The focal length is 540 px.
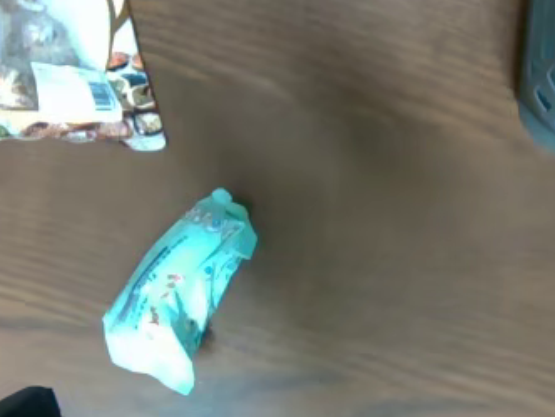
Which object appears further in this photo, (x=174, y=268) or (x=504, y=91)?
(x=504, y=91)

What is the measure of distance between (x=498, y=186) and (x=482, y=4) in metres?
0.153

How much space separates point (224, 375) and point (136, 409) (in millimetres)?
56

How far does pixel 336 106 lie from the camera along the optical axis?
1.292 ft

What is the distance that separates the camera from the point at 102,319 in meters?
0.324

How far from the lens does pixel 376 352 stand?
1.135 feet

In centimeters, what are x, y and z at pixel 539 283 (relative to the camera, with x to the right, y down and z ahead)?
(18.2, 5.2, 36.2)

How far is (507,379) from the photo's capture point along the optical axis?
0.344 meters

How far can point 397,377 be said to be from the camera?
0.342 metres

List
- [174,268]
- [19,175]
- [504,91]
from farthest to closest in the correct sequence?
[504,91], [19,175], [174,268]

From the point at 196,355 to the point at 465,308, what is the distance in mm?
179

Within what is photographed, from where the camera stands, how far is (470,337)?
0.351 m

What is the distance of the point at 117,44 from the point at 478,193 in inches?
10.80

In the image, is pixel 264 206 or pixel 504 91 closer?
pixel 264 206

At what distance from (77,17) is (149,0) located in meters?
0.053

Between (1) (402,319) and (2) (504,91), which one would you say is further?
(2) (504,91)

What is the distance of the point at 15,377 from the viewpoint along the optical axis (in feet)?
1.099

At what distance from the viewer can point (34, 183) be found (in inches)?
14.51

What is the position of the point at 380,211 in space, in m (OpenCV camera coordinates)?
(0.072, 0.003, 0.373)

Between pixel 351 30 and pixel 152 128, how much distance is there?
165mm

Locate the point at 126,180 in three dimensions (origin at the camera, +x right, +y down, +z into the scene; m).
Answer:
(-0.100, -0.018, 0.372)

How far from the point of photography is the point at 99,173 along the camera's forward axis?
14.66 inches

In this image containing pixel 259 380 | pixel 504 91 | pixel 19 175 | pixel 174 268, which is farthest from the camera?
pixel 504 91
